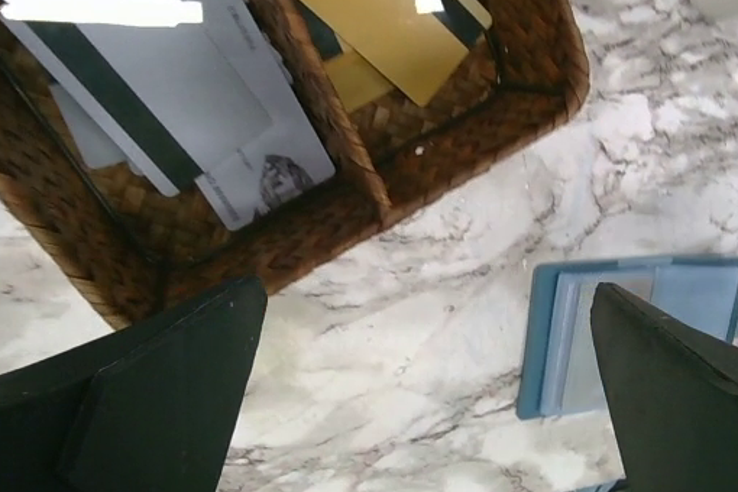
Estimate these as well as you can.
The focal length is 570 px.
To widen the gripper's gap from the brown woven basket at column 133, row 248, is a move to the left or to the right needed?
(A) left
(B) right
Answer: B
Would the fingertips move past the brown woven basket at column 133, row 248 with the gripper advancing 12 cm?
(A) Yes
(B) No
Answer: A
